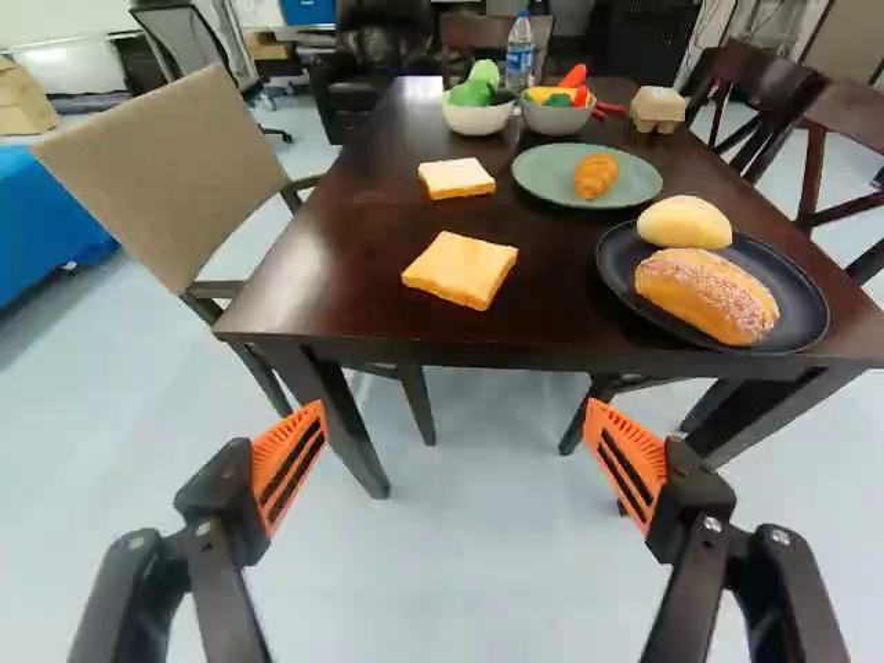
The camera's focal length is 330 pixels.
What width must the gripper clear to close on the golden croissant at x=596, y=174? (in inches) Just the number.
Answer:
2.6
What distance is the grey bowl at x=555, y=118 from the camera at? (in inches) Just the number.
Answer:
27.3
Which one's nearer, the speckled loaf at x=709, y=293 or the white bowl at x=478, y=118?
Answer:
speckled loaf
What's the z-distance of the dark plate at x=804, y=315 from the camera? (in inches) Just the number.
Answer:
14.2
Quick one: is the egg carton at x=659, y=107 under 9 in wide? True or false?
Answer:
True.
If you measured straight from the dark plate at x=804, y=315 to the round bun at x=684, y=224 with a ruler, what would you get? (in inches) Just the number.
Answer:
6.5
